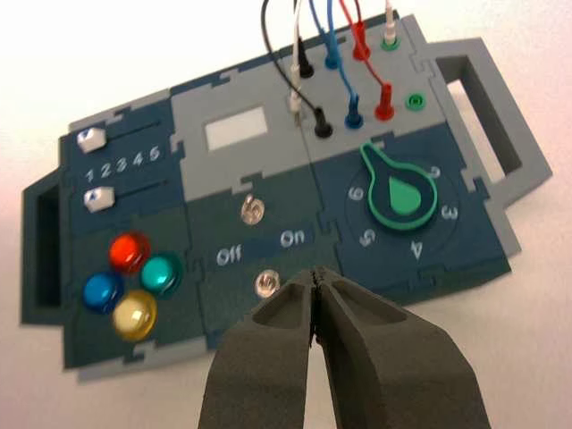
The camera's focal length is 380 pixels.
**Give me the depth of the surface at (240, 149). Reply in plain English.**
Roughly 29.3 centimetres from the viewpoint.

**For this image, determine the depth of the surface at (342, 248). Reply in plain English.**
Its depth is about 25.2 centimetres.

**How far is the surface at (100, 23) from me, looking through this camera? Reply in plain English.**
Maybe 47.9 centimetres.

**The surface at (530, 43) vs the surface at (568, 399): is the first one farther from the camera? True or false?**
True

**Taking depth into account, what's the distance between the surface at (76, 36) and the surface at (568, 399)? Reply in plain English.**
About 63.1 centimetres apart.

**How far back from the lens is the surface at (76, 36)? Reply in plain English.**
That's 48.3 centimetres.

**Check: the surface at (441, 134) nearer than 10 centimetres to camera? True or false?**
False

